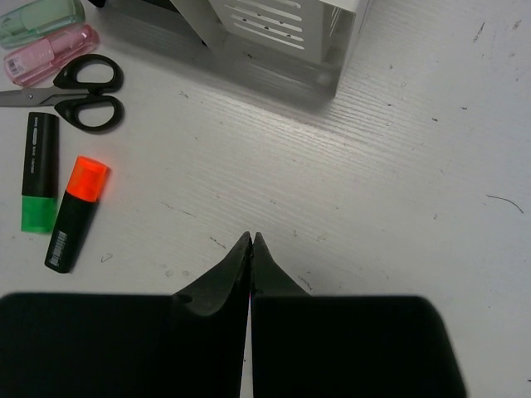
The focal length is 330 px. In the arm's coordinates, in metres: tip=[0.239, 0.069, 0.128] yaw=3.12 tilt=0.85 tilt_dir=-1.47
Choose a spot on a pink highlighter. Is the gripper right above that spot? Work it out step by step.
Pink highlighter: pixel (30, 64)
Spot straight below the gripper: (278, 217)
Error right in the image: about -0.210 m
Error up in the image: about 0.127 m
Image right, in the arm's axes = (cos(yaw), sin(yaw)) = (cos(3.12), sin(3.12)) = (-1.000, 0.022)
Image up, in the arm's axes = (-sin(yaw), cos(yaw)) = (-0.022, -1.000)
Move = error right * image right + error up * image up = -0.210 * (-1.000, 0.022) + 0.127 * (-0.022, -1.000) = (0.207, -0.132) m
Target = tip + move = (0.239, 0.069) + (0.207, -0.132) = (0.446, -0.063) m
Length of the move = sqrt(0.207^2 + (-0.132)^2) = 0.246 m
Lined up (within 0.02 m)? 0.246 >= 0.02, so no
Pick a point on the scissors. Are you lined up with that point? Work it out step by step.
Scissors: pixel (70, 95)
Spot straight below the gripper: (278, 217)
Error right in the image: about -0.180 m
Error up in the image: about 0.103 m
Image right, in the arm's axes = (cos(yaw), sin(yaw)) = (cos(3.12), sin(3.12)) = (-1.000, 0.022)
Image up, in the arm's axes = (-sin(yaw), cos(yaw)) = (-0.022, -1.000)
Move = error right * image right + error up * image up = -0.180 * (-1.000, 0.022) + 0.103 * (-0.022, -1.000) = (0.178, -0.107) m
Target = tip + move = (0.239, 0.069) + (0.178, -0.107) = (0.417, -0.038) m
Length of the move = sqrt(0.178^2 + (-0.107)^2) = 0.208 m
Lined up (within 0.02 m)? 0.208 >= 0.02, so no
